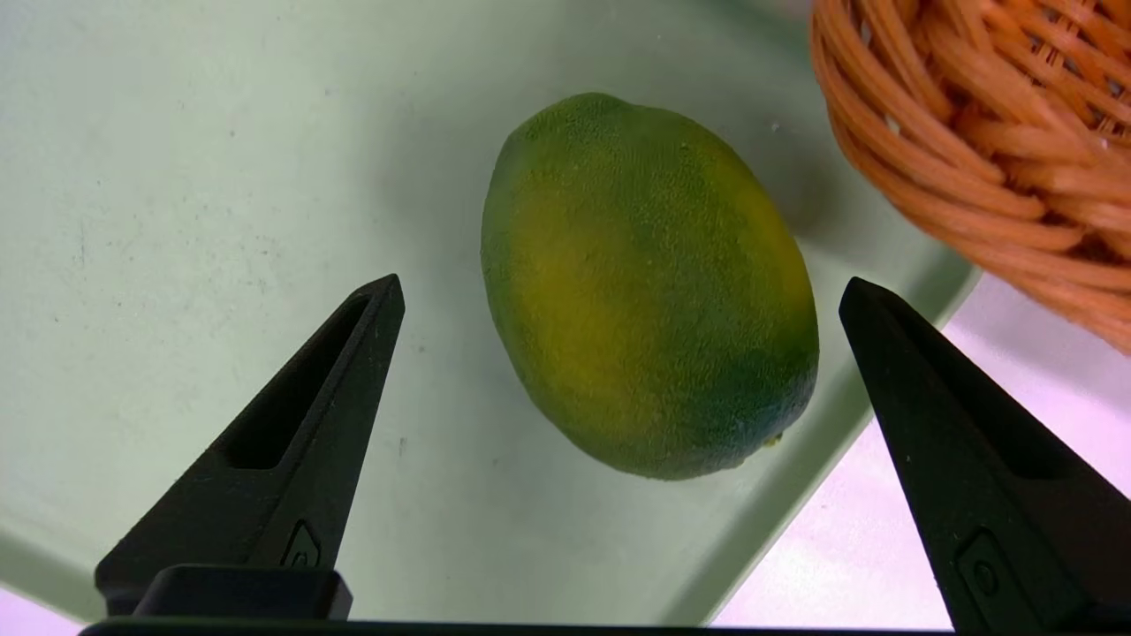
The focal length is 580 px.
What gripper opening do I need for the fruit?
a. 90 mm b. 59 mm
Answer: b.
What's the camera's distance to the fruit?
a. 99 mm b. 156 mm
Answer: a.
